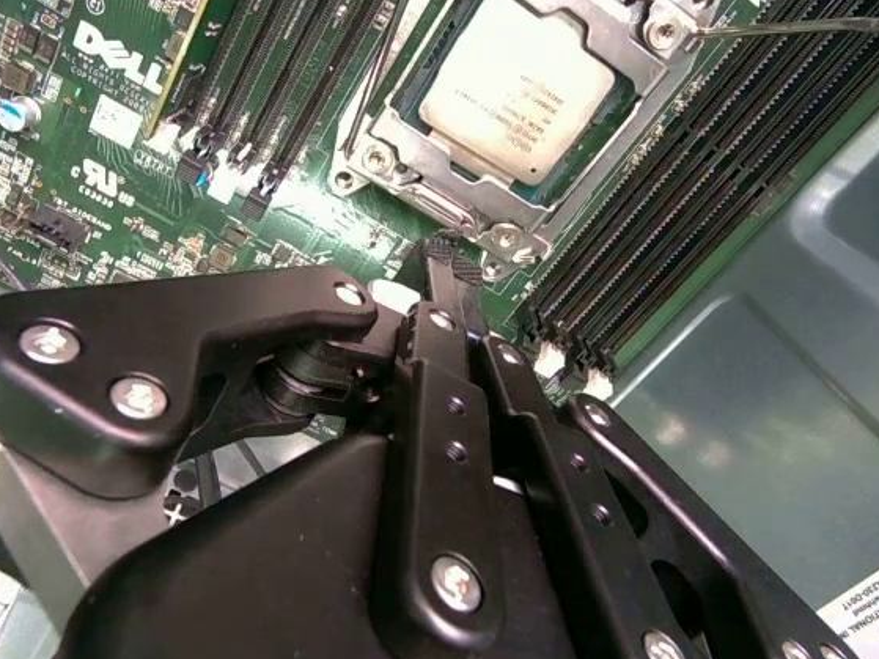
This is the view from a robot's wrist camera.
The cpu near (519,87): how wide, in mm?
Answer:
43 millimeters.
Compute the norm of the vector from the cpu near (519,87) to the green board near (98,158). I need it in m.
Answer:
0.13 meters.
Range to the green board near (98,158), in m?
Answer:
0.19 meters.
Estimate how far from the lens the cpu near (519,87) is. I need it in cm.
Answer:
17 centimeters.
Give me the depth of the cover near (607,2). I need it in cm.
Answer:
16 centimeters.
